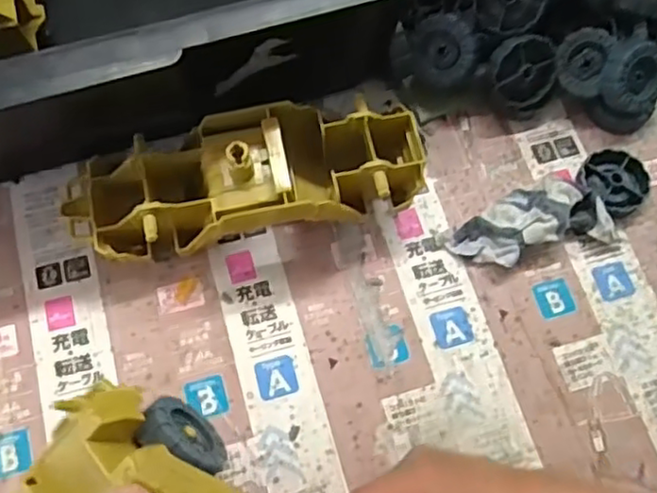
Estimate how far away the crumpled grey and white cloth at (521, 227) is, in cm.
36.6
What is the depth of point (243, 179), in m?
0.315
